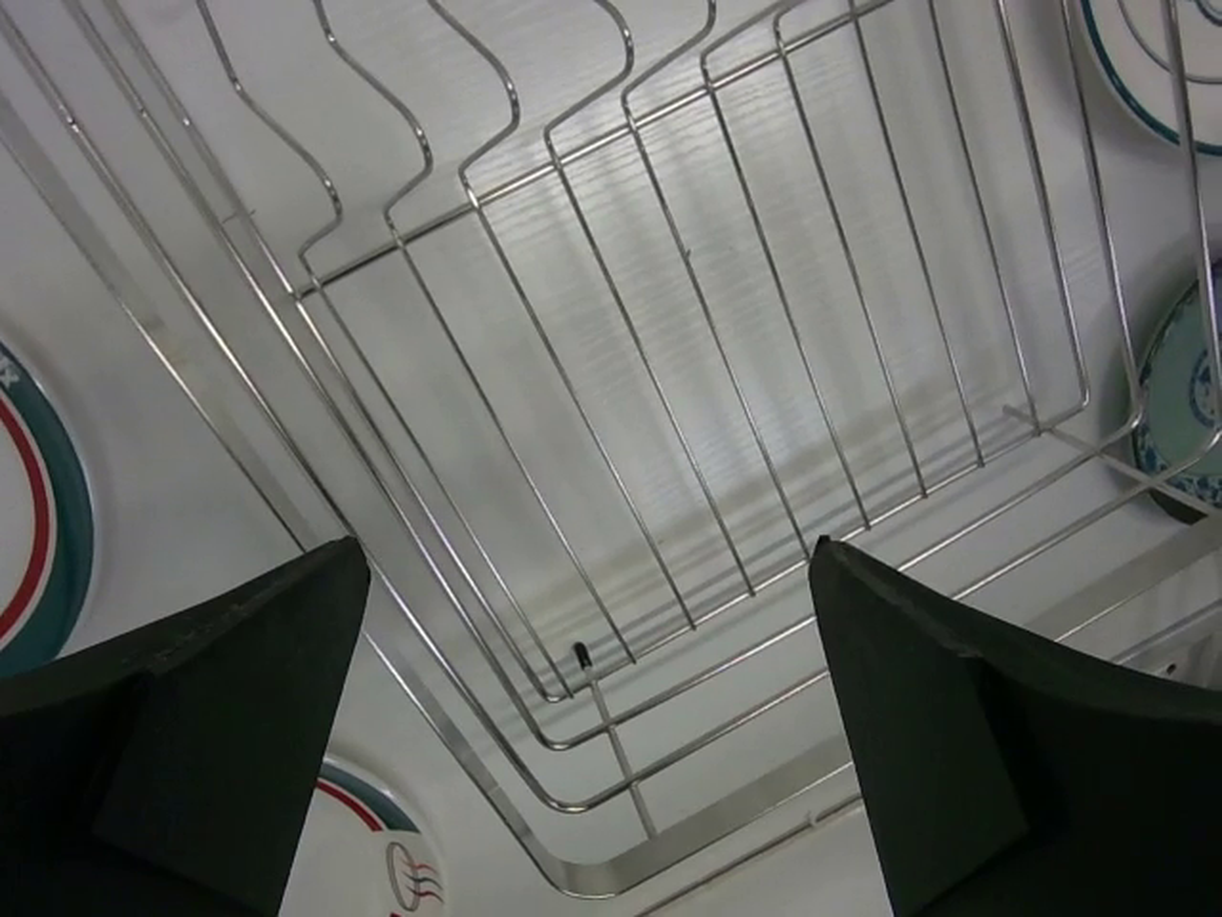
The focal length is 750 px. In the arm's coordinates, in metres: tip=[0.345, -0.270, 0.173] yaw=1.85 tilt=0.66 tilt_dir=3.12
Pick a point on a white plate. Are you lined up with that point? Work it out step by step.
White plate: pixel (367, 864)
Going straight down, the gripper lands at: (511, 410)
Error right in the picture ≈ -0.075 m
Error up in the picture ≈ -0.212 m
Picture right, in the arm's axes = (cos(yaw), sin(yaw)) = (cos(1.85), sin(1.85)) = (-0.276, 0.961)
Picture up, in the arm's axes = (-sin(yaw), cos(yaw)) = (-0.961, -0.276)
Move = error right × picture right + error up × picture up = -0.075 × (-0.276, 0.961) + (-0.212) × (-0.961, -0.276) = (0.224, -0.014) m
Target = tip + move = (0.345, -0.270) + (0.224, -0.014) = (0.569, -0.284) m
Length of the move = √(0.224² + (-0.014)²) = 0.224 m
Lined up (within 0.02 m)? 0.224 ≥ 0.02, so no
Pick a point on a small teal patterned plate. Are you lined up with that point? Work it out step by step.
Small teal patterned plate: pixel (1177, 381)
Going straight down, the gripper lands at: (511, 410)
Error right in the picture ≈ 0.331 m
Error up in the picture ≈ 0.000 m
Picture right, in the arm's axes = (cos(yaw), sin(yaw)) = (cos(1.85), sin(1.85)) = (-0.276, 0.961)
Picture up, in the arm's axes = (-sin(yaw), cos(yaw)) = (-0.961, -0.276)
Move = error right × picture right + error up × picture up = 0.331 × (-0.276, 0.961) + 0.000 × (-0.961, -0.276) = (-0.091, 0.318) m
Target = tip + move = (0.345, -0.270) + (-0.091, 0.318) = (0.254, 0.048) m
Length of the move = √((-0.091)² + 0.318²) = 0.331 m
Lined up (within 0.02 m)? 0.331 ≥ 0.02, so no
